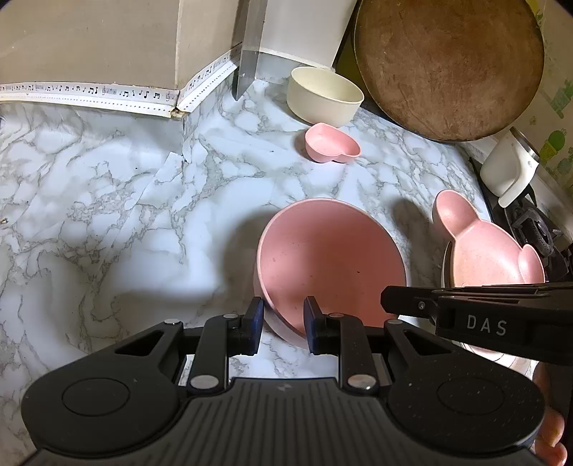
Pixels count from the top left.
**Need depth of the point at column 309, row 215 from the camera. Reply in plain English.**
It's 20.6 centimeters away.

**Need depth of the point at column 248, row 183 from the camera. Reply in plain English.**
It's 27.5 centimeters away.

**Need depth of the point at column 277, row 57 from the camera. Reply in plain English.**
It's 37.4 centimeters away.

